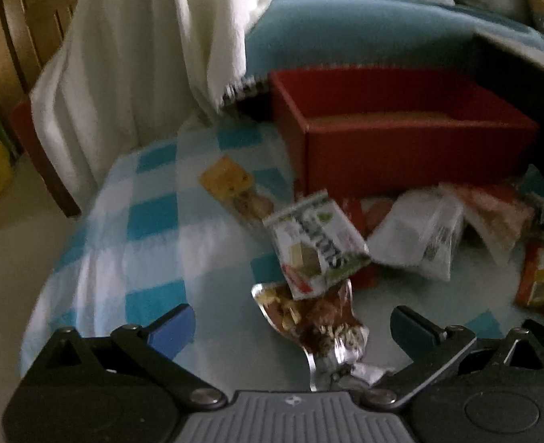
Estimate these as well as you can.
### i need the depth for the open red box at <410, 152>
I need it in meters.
around 0.222 m

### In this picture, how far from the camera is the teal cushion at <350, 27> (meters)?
around 0.317 m

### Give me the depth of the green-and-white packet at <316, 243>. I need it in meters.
around 0.200 m

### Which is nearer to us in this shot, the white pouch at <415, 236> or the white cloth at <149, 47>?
the white pouch

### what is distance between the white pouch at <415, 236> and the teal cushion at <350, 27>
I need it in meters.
around 0.290 m

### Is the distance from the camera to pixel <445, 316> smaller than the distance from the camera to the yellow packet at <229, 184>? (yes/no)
yes

